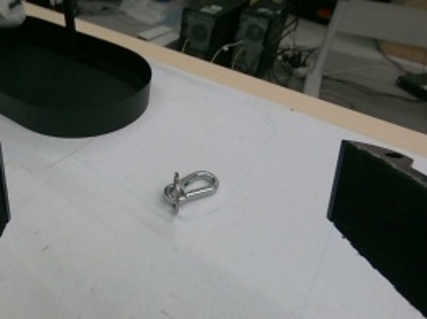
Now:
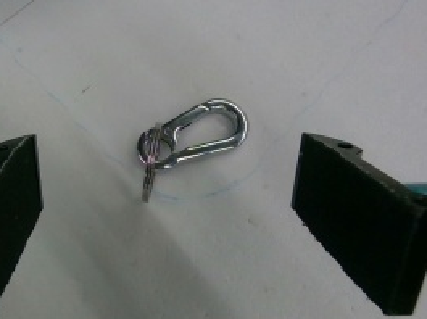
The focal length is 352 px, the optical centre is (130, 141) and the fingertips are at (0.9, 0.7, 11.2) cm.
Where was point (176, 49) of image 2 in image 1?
[172, 154]
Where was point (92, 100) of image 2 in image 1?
[133, 180]
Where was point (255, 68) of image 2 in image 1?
[214, 159]
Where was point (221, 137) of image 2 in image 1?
[207, 186]
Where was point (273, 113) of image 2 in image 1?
[229, 176]
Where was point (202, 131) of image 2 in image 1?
[195, 185]
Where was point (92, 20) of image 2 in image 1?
[124, 147]
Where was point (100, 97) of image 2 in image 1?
[137, 177]
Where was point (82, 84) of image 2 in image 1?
[126, 173]
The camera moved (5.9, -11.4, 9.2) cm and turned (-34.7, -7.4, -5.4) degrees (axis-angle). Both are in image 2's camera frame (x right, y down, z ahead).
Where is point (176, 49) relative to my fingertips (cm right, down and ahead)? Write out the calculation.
Match in image 1: (172, 154)
Lens distortion: small
Corrected for the turn = (172, 154) rotated by (34.7, 7.4, 5.4) degrees = (243, -79)
Disparity in y = -79 - 49 = -128 px
Pixels from centre = -79 - 141 = -220 px
Depth = (focal length * move down - pixels from centre * move ahead) / disparity = (352 * (-11.4) - (-220) * 9.2) / (-128) = (-4012.8 - (-2024)) / (-128) = -1988.8 / (-128) = 15.5 cm
Right of the camera = (x - centre x) * depth / focal length = (176 - 130) * 15.5 / 352 = 2.0 cm
Down from the camera = (y - centre y) * depth / focal length = (49 - 141) * 15.5 / 352 = -4.1 cm
Offset = (right, down, depth) - fingertips = (2.0, -4.1, 15.5) - (0.9, 0.7, 11.2) = (1.1, -4.8, 4.3) cm
Would the fingertips close on that exact spot? no
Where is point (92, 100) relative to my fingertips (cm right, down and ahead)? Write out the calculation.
Match in image 1: (133, 180)
Lens distortion: small
Corrected for the turn = (133, 180) rotated by (34.7, 7.4, 5.4) degrees = (191, -47)
Disparity in y = -47 - 100 = -147 px
Pixels from centre = -47 - 141 = -188 px
Depth = (focal length * move down - pixels from centre * move ahead) / disparity = (352 * (-11.4) - (-188) * 9.2) / (-147) = (-4012.8 - (-1729.6)) / (-147) = -2283.2 / (-147) = 15.5 cm
Right of the camera = (x - centre x) * depth / focal length = (92 - 130) * 15.5 / 352 = -1.7 cm
Down from the camera = (y - centre y) * depth / focal length = (100 - 141) * 15.5 / 352 = -1.8 cm
Offset = (right, down, depth) - fingertips = (-1.7, -1.8, 15.5) - (0.9, 0.7, 11.2) = (-2.6, -2.5, 4.3) cm
Would the fingertips close on that exact spot? no
